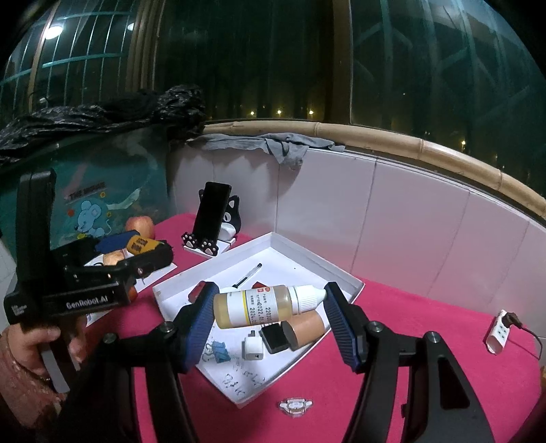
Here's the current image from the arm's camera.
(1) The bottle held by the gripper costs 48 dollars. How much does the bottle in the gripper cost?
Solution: It costs 48 dollars.
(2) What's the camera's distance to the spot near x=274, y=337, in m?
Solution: 0.280 m
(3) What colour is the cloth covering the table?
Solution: Bright pink.
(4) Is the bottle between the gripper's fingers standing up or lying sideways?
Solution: It is being held sideways.
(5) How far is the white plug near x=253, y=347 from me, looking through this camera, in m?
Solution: 0.257 m
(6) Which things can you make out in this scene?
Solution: There is a bottle held by a black gripper, a tray with small items, a phone on a stand, a grey cloth, a power strip or socket with a plug, and a person's hand.
